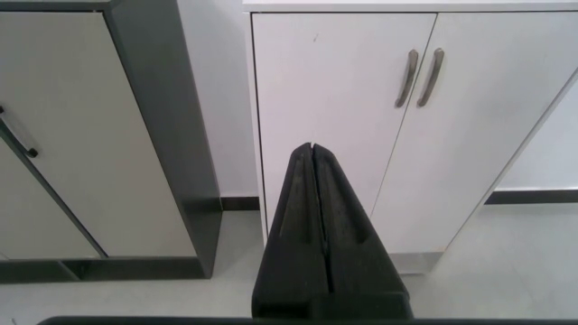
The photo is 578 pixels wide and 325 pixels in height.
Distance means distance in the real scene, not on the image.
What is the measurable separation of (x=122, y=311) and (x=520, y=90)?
44.99 inches

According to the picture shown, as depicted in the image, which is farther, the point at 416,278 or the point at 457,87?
the point at 416,278

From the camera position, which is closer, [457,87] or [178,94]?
[457,87]

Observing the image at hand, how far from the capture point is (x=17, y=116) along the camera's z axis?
52.8 centimetres

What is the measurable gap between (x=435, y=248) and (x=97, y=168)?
0.957 meters

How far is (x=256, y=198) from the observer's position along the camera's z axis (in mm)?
1139

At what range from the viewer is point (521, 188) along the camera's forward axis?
48.05 inches

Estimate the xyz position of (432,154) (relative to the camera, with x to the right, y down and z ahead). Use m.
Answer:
(0.312, -0.027, 0.636)

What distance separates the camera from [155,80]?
57.4 centimetres

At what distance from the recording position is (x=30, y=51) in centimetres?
45.1

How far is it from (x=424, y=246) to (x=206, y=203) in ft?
2.288

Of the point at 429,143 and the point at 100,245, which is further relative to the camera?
the point at 100,245

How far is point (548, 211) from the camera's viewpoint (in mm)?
1211

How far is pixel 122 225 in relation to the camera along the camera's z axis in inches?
30.14

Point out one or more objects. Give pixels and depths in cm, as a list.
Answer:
- handles [432,78]: 49.8 cm
- cabinet [406,117]: 56.5 cm

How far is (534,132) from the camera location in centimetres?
60.0

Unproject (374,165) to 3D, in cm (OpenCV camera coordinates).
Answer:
(19.2, -0.3, 65.4)

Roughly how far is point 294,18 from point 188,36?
41.2cm
